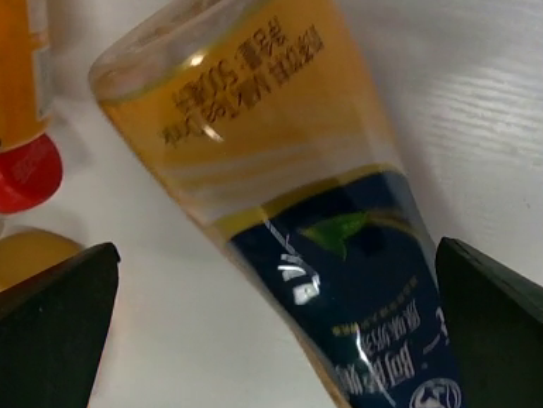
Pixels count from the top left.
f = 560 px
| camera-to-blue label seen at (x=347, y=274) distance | 6.0 inches. |
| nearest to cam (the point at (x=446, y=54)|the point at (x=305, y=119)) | The point at (x=305, y=119). |
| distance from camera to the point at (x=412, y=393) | 6.9 inches. |
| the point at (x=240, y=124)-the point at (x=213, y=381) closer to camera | The point at (x=240, y=124). |
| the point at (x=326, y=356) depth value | 6.9 inches. |
